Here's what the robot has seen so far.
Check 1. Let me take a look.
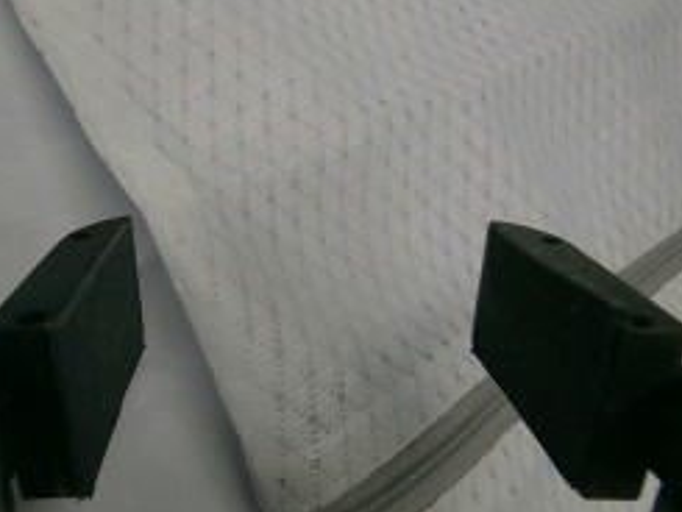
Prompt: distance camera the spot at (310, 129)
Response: Around 14.3 cm.

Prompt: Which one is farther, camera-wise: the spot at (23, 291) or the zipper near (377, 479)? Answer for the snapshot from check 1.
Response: The zipper near (377, 479) sits farther back.

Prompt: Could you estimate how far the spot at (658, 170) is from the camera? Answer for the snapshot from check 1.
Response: Approximately 20.6 cm.

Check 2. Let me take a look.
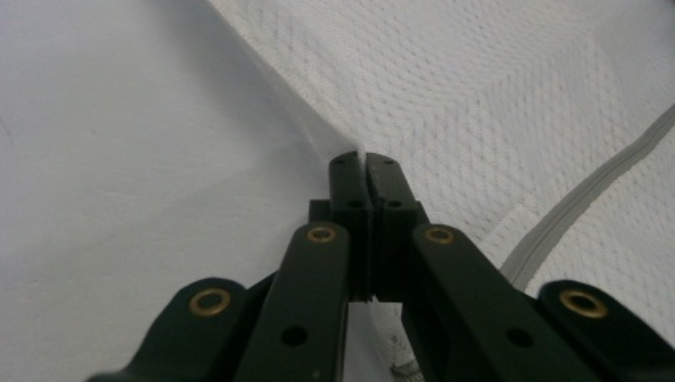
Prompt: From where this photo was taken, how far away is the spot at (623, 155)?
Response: Somewhere near 19.2 cm.

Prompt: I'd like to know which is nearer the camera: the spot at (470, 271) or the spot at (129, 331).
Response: the spot at (470, 271)

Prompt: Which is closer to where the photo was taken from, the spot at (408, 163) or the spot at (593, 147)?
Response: The spot at (408, 163) is in front.

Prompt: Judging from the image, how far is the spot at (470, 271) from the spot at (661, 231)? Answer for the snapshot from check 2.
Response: Estimated: 18.5 cm.

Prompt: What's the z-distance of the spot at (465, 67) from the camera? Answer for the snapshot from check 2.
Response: Looks like 16.9 cm.

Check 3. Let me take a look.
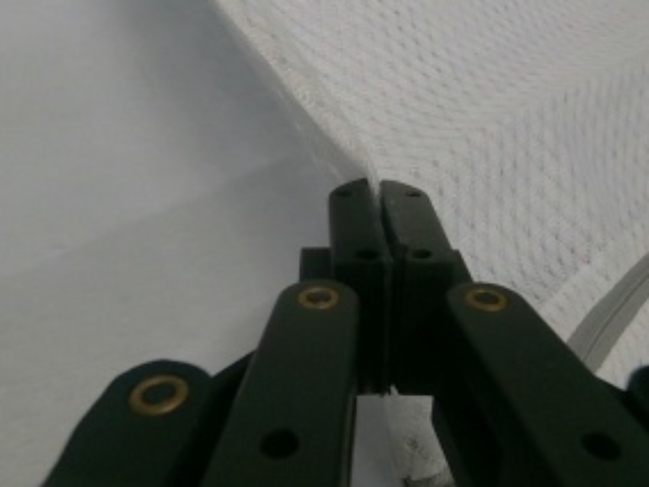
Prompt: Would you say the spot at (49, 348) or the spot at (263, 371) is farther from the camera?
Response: The spot at (49, 348) is the more distant one.

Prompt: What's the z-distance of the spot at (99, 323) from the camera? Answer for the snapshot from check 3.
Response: I'd say 11.0 cm.

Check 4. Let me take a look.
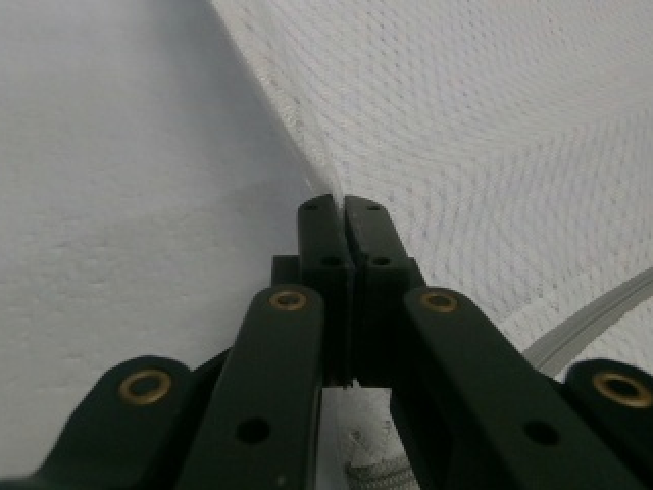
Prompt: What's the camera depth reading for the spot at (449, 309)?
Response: Depth: 7.5 cm.

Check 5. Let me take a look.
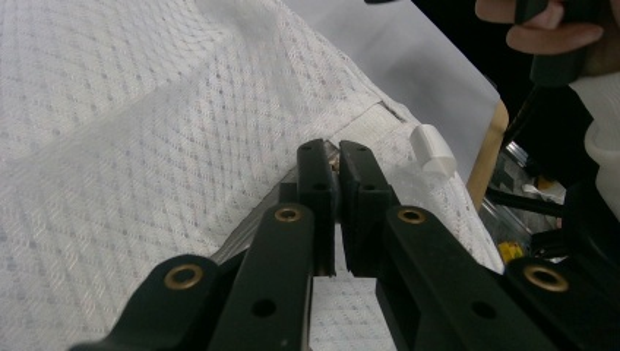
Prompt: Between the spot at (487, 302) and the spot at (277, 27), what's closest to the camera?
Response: The spot at (487, 302) is the nearer one.

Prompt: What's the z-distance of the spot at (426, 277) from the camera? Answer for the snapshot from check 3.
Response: It's about 7.9 cm away.

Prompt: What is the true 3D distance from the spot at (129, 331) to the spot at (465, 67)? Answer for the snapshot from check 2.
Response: About 17.2 cm.

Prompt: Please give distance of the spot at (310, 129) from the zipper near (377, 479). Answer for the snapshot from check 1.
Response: My estimate is 7.9 cm.

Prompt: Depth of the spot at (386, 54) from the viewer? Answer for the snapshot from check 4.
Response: It's about 17.0 cm away.

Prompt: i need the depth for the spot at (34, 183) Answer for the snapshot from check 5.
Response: Roughly 11.4 cm from the viewpoint.

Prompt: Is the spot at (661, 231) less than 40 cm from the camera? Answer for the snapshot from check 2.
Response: yes

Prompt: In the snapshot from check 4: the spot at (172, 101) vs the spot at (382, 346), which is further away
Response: The spot at (172, 101) is further.

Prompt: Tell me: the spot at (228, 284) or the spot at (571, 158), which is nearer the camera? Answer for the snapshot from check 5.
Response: It's the spot at (228, 284).

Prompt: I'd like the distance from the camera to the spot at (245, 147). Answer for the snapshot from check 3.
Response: Close to 13.4 cm.

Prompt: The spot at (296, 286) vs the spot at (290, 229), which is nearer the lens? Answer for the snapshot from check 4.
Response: The spot at (296, 286), by the look of it.

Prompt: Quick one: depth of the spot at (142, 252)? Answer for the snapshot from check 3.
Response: It's about 11.8 cm away.

